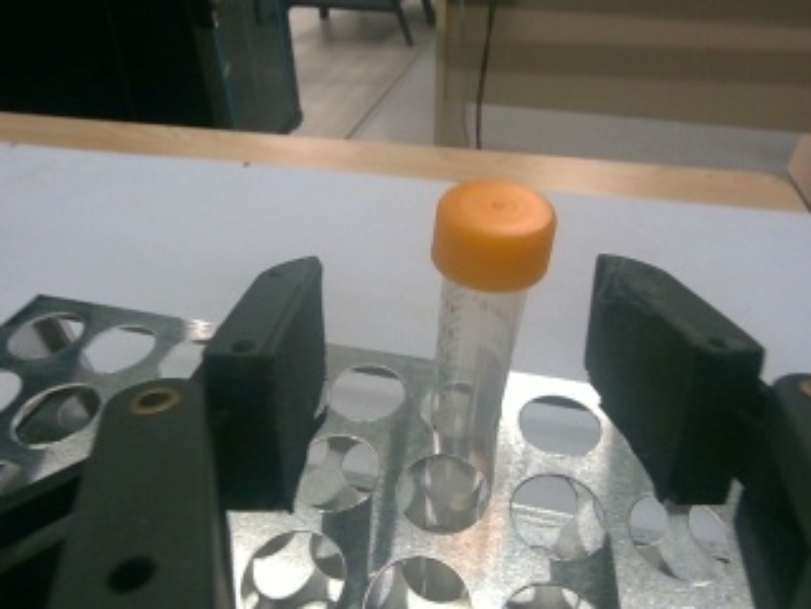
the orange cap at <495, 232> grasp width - 2 cm
